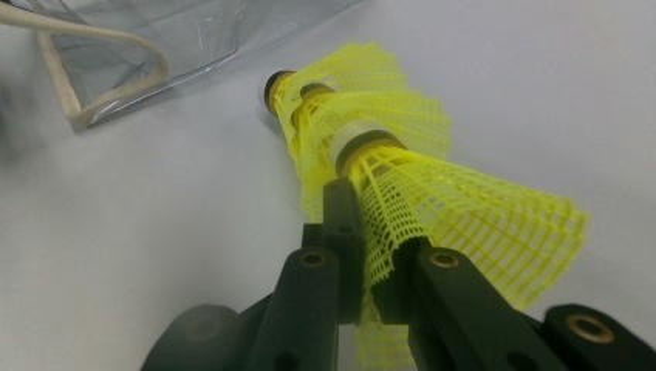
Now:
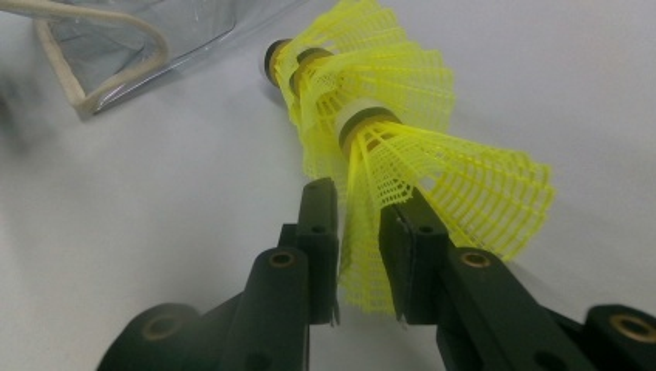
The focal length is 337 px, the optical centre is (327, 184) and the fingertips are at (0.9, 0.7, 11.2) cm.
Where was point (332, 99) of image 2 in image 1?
[332, 136]
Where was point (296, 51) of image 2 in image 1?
[298, 85]
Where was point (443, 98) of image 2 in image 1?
[439, 141]
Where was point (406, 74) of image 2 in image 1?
[405, 117]
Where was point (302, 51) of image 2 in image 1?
[304, 85]
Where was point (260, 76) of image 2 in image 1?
[258, 103]
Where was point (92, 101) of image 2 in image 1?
[87, 114]
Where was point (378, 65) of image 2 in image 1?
[379, 106]
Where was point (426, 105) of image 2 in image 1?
[421, 147]
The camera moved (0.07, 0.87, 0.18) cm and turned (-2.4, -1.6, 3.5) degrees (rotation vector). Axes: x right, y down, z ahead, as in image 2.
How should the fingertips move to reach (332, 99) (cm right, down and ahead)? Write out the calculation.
Match in image 1: (332, 136)
Lens distortion: small
With the camera's turn undone = (332, 136) rotated by (2.4, 1.6, -3.5) degrees = (338, 121)
Parallax in y = 121 - 99 = 22 px
Pixels from centre = 121 - 184 = -63 px
Depth = (focal length * move down - pixels from centre * move ahead) / parallax = (337 * 0.87 - (-63) * 0.18) / 22 = (293.19 - (-11.34)) / 22 = 304.53 / 22 = 13.8 cm
Right of the camera = (x - centre x) * depth / focal length = (332 - 327) * 13.8 / 337 = 0.2 cm
Down from the camera = (y - centre y) * depth / focal length = (99 - 184) * 13.8 / 337 = -3.5 cm
Offset = (right, down, depth) - fingertips = (0.2, -3.5, 13.8) - (0.9, 0.7, 11.2) = (-0.7, -4.2, 2.6) cm
Between the fingers? no
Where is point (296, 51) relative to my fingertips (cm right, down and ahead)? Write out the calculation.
Match in image 1: (298, 85)
Lens distortion: small
With the camera's turn undone = (298, 85) rotated by (2.4, 1.6, -3.5) degrees = (301, 71)
Parallax in y = 71 - 51 = 20 px
Pixels from centre = 71 - 184 = -113 px
Depth = (focal length * move down - pixels from centre * move ahead) / parallax = (337 * 0.87 - (-113) * 0.18) / 20 = (293.19 - (-20.34)) / 20 = 313.53 / 20 = 15.7 cm
Right of the camera = (x - centre x) * depth / focal length = (296 - 327) * 15.7 / 337 = -1.4 cm
Down from the camera = (y - centre y) * depth / focal length = (51 - 184) * 15.7 / 337 = -6.2 cm
Offset = (right, down, depth) - fingertips = (-1.4, -6.2, 15.7) - (0.9, 0.7, 11.2) = (-2.3, -6.9, 4.5) cm
Between the fingers? no
